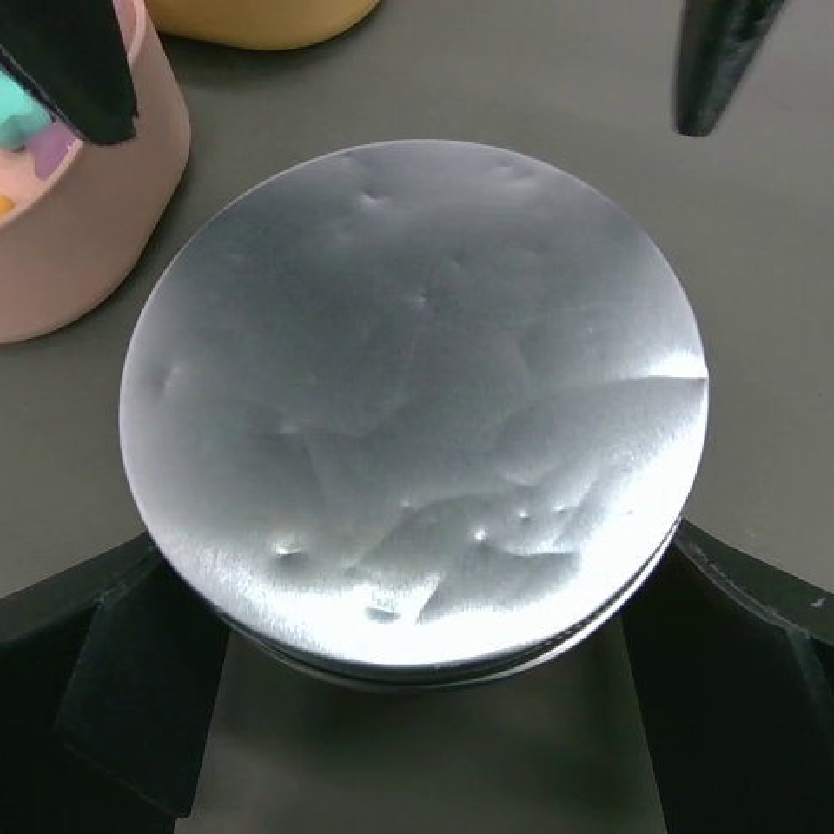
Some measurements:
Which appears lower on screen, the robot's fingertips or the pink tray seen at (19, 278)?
In the frame, the robot's fingertips appear lower than the pink tray seen at (19, 278).

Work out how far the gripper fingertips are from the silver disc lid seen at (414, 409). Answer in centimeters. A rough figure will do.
Around 6 cm to the silver disc lid seen at (414, 409).

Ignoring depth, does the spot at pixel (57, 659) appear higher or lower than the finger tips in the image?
The spot at pixel (57, 659) is lower in the image.

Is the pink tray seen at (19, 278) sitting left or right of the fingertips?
Confirmed: left.

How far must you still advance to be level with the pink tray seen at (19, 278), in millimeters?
Roughly 39 mm ahead of the tips.

